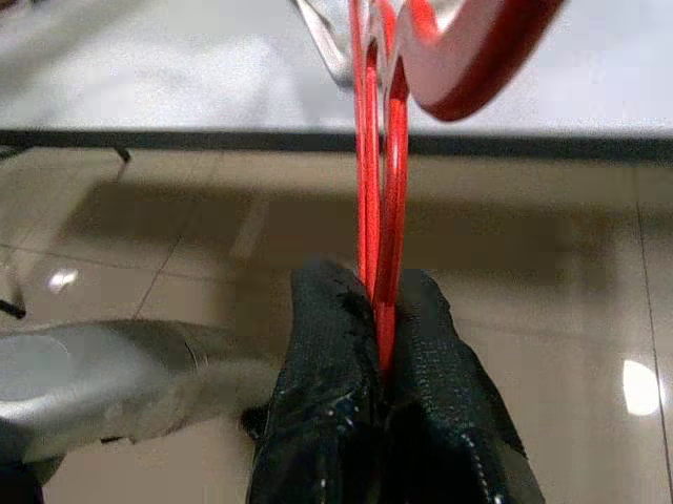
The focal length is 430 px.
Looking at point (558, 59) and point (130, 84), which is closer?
point (558, 59)

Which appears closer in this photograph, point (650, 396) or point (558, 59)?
point (558, 59)

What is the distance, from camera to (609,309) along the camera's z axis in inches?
31.85

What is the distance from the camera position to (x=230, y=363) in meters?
0.464

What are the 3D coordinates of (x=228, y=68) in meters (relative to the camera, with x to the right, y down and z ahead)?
(-0.063, -0.107, 0.247)

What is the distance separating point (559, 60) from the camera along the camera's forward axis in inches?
7.35

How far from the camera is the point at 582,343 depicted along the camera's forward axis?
79.1cm

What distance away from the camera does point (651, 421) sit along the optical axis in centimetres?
69.8

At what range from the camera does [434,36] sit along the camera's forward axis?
6.1cm

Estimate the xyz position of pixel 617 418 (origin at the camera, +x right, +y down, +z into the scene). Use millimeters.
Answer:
(470, 280, 712)

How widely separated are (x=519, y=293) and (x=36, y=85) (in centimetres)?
84.0

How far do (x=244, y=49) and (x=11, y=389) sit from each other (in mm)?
281

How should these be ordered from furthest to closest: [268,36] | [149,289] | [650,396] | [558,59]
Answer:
1. [149,289]
2. [650,396]
3. [268,36]
4. [558,59]

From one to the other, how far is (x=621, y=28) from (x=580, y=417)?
2.370ft

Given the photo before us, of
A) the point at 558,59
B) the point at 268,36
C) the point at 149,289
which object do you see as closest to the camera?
the point at 558,59

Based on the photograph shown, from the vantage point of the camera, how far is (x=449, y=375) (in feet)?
0.201

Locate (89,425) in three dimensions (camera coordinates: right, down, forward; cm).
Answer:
(-19.0, 13.4, 32.6)

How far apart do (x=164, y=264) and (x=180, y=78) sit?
1013mm

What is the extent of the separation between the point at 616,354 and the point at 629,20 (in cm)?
74.6

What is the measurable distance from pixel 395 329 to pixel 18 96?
13.48 inches

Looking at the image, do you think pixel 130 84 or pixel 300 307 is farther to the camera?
pixel 130 84

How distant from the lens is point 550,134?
16.5cm

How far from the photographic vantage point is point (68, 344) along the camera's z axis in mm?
334
